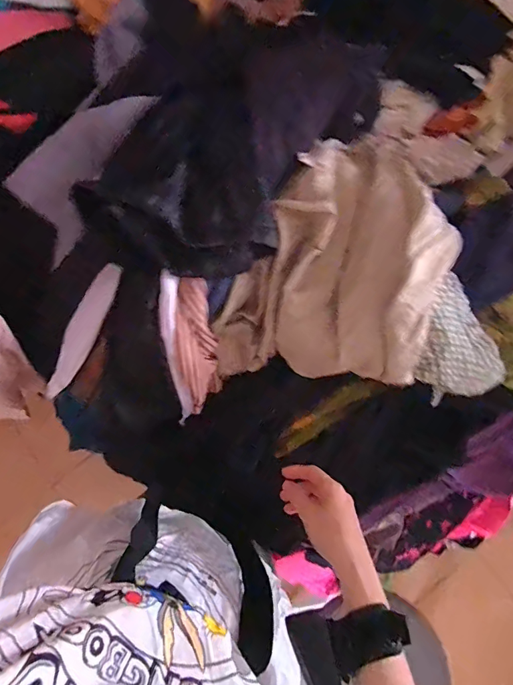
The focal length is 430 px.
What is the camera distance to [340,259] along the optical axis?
0.540 meters

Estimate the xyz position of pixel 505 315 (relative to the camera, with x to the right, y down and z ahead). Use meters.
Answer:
(0.403, -0.045, 0.702)

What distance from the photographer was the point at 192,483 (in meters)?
0.645

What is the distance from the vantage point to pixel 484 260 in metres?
0.646

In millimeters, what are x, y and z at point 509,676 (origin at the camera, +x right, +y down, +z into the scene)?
(702, 925, 1240)

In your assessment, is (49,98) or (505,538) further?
(505,538)

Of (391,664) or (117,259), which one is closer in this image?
(391,664)

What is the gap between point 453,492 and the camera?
812 millimetres

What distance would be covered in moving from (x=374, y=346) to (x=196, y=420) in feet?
0.934

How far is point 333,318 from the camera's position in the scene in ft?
1.747

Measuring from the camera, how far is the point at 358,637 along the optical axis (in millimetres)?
371

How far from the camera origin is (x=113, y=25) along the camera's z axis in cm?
60.5

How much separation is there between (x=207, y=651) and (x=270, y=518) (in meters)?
0.378

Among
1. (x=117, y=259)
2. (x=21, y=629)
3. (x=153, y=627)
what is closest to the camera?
(x=21, y=629)

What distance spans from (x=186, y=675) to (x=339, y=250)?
449mm

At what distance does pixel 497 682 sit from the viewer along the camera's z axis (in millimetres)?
1249

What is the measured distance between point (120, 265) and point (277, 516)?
43.1 cm

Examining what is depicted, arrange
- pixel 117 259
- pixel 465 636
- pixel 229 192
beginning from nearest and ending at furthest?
pixel 229 192
pixel 117 259
pixel 465 636

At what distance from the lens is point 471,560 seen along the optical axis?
1417 millimetres

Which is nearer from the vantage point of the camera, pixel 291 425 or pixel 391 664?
pixel 391 664

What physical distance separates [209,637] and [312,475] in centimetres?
22.3

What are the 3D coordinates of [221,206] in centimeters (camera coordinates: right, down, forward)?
(-3.9, -15.4, 47.5)

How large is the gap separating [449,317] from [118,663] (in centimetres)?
50.5
